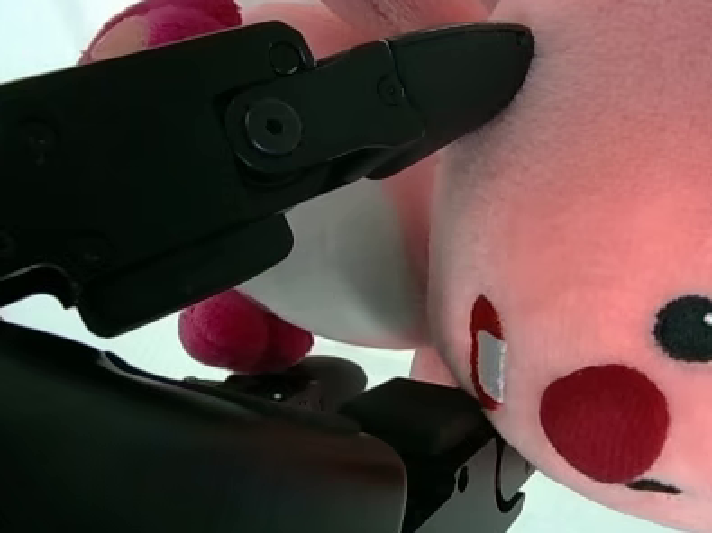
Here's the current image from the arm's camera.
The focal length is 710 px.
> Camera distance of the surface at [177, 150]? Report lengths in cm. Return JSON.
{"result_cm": 7.7}
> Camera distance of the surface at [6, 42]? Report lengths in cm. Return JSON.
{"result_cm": 27.0}
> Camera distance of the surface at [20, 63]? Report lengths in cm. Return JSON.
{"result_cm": 27.4}
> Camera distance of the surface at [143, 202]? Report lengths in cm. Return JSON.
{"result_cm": 7.5}
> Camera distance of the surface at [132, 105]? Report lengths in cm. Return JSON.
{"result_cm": 7.5}
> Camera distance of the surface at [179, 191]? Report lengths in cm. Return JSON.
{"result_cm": 7.7}
